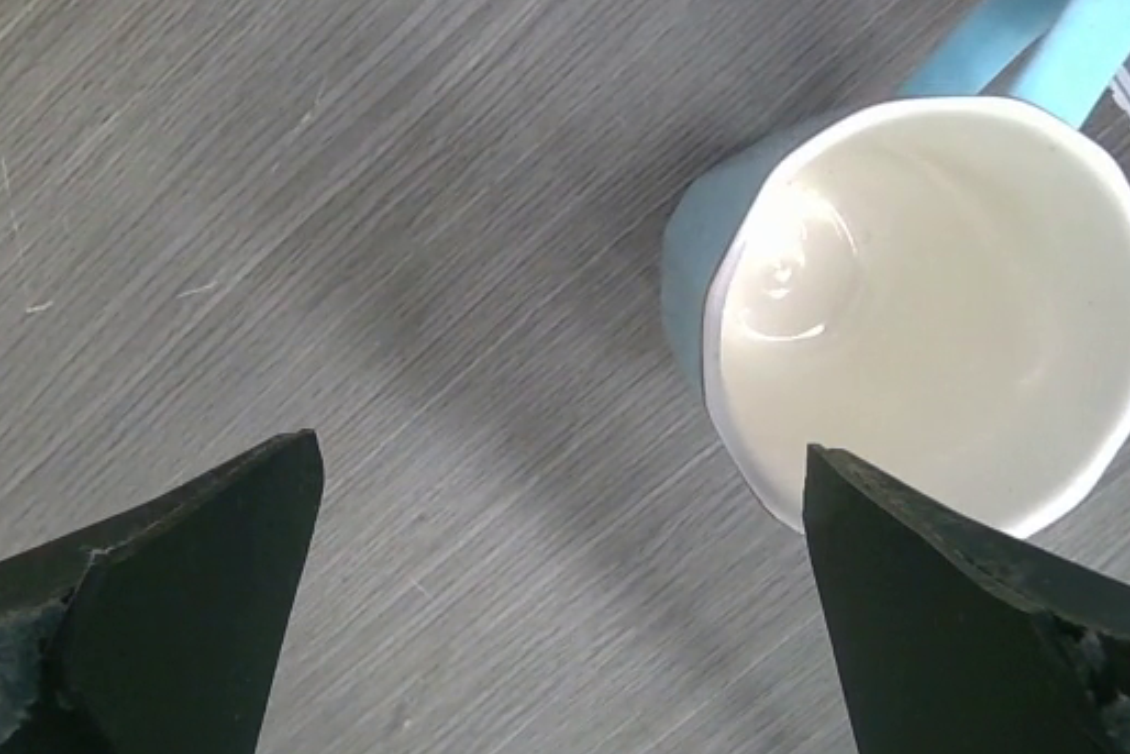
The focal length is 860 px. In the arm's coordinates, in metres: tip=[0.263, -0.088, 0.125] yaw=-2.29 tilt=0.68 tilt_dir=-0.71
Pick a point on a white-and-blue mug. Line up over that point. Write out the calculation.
White-and-blue mug: at (917, 284)
Spot straight below the gripper: (566, 349)
Offset right in the picture ≈ 0.088 m
Offset up in the picture ≈ 0.025 m
Picture right, in the arm's axes = (cos(yaw), sin(yaw)) = (cos(-2.29), sin(-2.29)) = (-0.659, -0.752)
Picture up, in the arm's axes = (-sin(yaw), cos(yaw)) = (0.752, -0.659)
Move = offset right × picture right + offset up × picture up = 0.088 × (-0.659, -0.752) + 0.025 × (0.752, -0.659) = (-0.039, -0.083) m
New position = tip + move = (0.263, -0.088) + (-0.039, -0.083) = (0.224, -0.171) m
Length of the move = √((-0.039)² + (-0.083)²) = 0.092 m
Already lined up (within 0.02 m)? 0.092 ≥ 0.02, so no
